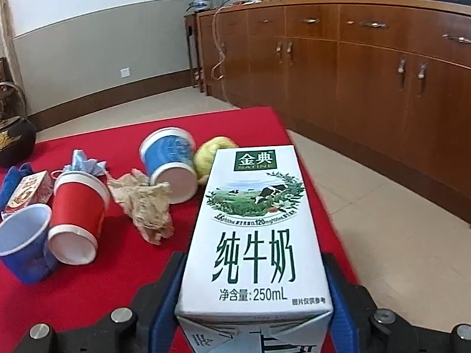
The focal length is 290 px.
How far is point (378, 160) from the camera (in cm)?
120.1
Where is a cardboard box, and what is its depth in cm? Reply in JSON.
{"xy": [254, 296], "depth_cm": 9.4}
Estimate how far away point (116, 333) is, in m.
0.067
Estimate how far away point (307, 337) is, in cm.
9.7
